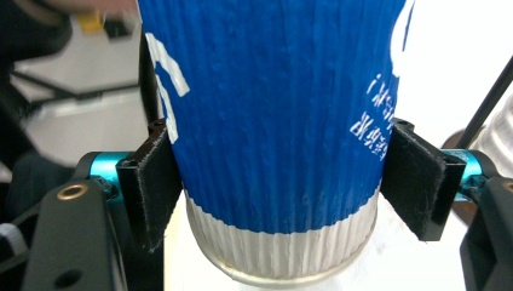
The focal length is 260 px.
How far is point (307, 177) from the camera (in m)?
0.07
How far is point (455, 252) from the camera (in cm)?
15.6
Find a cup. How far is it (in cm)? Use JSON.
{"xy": [272, 121], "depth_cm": 5.7}
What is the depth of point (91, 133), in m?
1.24
